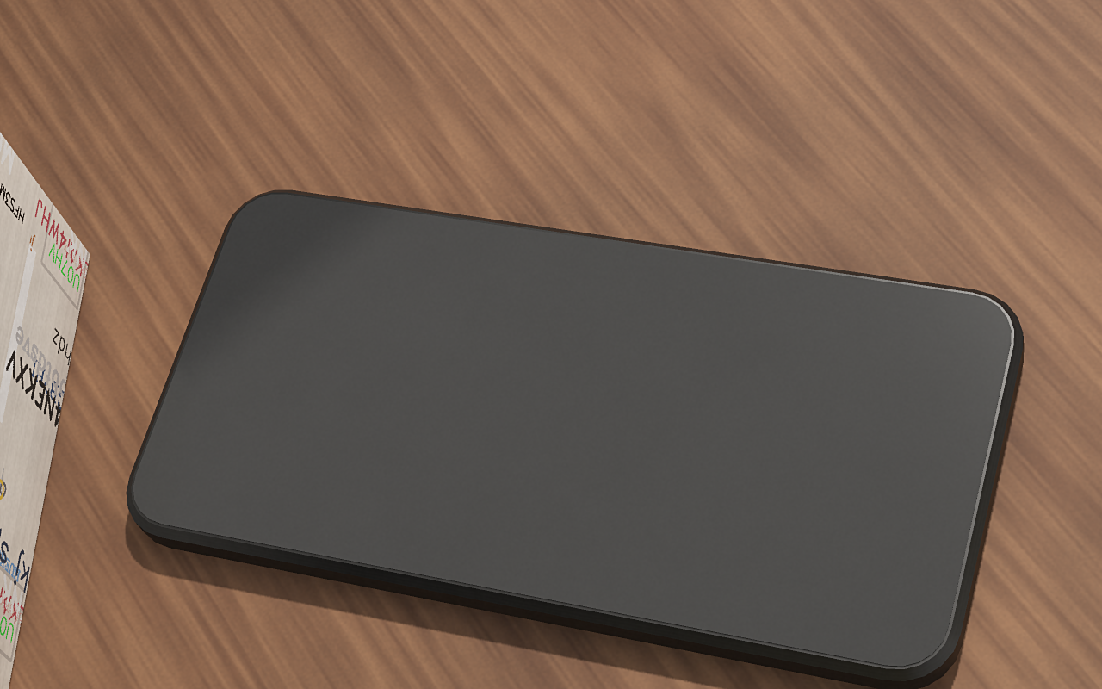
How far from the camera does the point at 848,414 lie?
41.7 cm

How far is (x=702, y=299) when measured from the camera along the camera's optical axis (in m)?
0.434

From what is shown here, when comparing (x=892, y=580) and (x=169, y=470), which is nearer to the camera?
(x=892, y=580)

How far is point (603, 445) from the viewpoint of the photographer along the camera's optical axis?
1.392ft

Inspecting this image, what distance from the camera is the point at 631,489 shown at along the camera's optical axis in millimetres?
419

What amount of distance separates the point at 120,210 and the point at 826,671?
176mm

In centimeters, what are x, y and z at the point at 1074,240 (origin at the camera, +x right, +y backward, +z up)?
(9.5, -43.4, 1.9)

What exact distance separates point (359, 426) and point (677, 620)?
72mm

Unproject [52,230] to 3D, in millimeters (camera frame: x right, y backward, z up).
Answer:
(-96, -459, 22)

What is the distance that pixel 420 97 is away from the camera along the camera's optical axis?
479 mm

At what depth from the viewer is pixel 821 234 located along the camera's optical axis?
17.52 inches

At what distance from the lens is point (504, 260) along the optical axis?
0.447m

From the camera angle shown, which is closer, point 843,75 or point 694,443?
point 694,443

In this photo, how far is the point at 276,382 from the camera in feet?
1.457

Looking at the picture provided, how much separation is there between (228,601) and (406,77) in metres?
0.115

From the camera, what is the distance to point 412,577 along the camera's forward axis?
16.54 inches

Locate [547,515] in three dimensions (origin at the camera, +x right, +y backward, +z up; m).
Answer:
(-0.001, -0.420, -0.030)

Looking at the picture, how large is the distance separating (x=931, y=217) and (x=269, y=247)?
126 mm

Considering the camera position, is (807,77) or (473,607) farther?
(807,77)

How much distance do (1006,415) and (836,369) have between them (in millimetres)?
31

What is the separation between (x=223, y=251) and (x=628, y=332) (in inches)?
3.28
